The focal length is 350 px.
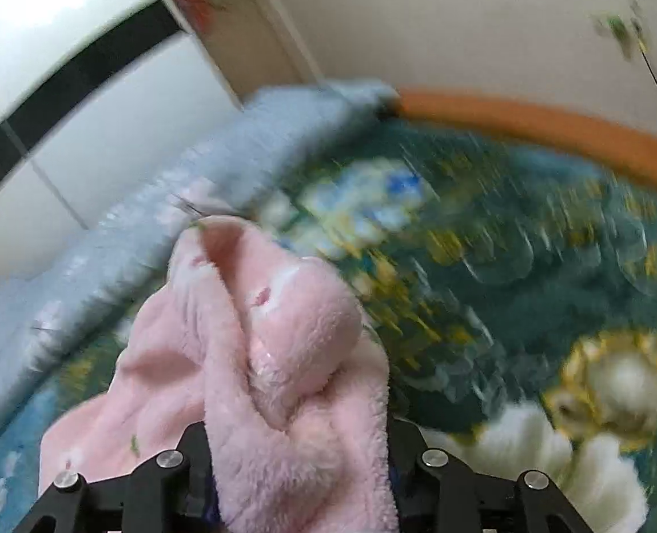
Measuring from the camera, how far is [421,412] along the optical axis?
0.202 metres

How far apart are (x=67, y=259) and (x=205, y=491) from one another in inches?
45.14

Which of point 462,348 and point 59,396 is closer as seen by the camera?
point 462,348

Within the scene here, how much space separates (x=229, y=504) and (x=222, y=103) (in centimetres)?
189.6

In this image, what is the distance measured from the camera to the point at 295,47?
8.961 ft

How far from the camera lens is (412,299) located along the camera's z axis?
0.895 ft

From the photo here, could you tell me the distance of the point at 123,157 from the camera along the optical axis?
1.487 m

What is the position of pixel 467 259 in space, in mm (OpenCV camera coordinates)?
(116, -8, 277)

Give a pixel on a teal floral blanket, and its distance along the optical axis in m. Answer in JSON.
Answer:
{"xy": [557, 264], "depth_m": 0.228}

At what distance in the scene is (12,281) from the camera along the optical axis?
1219 millimetres

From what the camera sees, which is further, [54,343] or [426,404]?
[54,343]

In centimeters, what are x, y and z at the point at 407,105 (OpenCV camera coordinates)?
(14.9, -29.7, 58.5)

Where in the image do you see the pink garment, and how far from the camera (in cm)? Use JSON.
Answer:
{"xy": [275, 367], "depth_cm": 9.2}

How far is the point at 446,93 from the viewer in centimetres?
56.7

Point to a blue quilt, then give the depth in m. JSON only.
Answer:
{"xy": [82, 304], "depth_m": 0.515}

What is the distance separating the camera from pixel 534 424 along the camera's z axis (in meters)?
0.162

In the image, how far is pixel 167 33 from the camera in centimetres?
134.3

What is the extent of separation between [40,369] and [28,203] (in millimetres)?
1344

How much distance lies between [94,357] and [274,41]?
323.9 centimetres

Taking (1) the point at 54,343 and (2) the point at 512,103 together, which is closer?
(2) the point at 512,103
